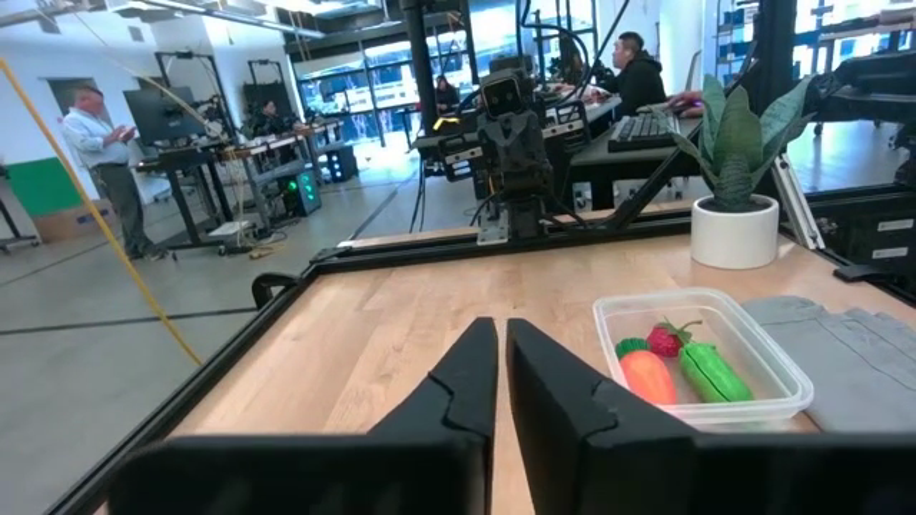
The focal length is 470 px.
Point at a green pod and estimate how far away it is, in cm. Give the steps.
Location: (713, 379)
Endpoints: (696, 391), (727, 364)
Apparent size = √((727 - 696)² + (391 - 364)²) = 41 px
Real size ≈ 3.2 cm
Depth = focal length × real size / apparent size = 470 × 3.2 / 41 = 36.7 cm
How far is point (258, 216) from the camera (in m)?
4.643
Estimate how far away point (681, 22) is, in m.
3.810
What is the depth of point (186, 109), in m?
3.835
